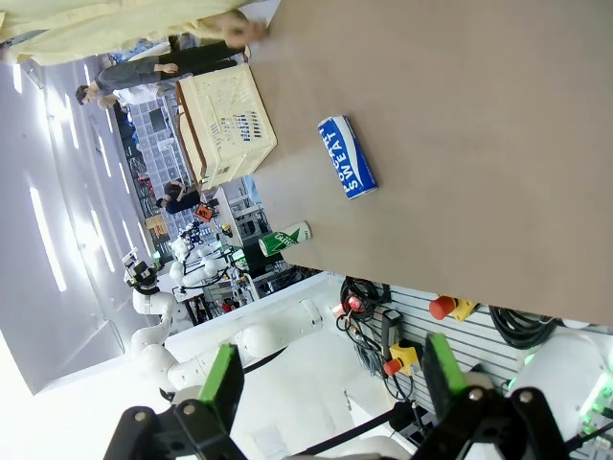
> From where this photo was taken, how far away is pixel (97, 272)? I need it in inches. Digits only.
116.4
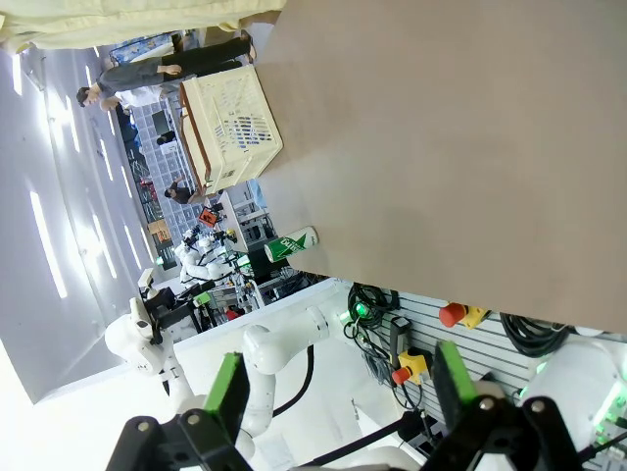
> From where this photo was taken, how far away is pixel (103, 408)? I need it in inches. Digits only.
58.0
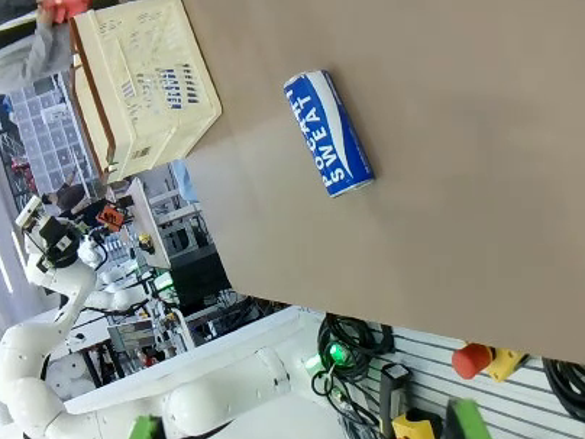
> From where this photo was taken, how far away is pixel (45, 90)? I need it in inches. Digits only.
170.6
